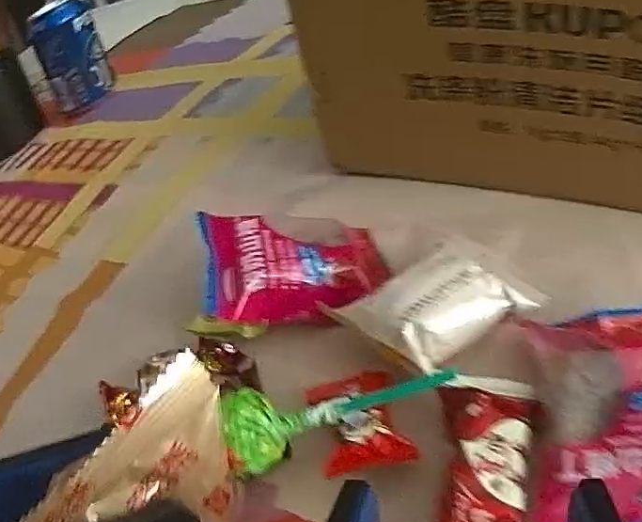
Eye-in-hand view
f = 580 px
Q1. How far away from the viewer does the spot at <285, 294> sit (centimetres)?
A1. 20.4 centimetres.

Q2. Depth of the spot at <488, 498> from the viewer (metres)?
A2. 0.134 metres.

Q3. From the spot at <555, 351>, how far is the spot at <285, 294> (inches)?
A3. 3.7 inches.

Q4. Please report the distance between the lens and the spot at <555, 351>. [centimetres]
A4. 16.1 centimetres.

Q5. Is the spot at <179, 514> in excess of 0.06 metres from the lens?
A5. Yes.

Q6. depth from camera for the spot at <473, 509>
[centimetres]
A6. 13.2 centimetres.

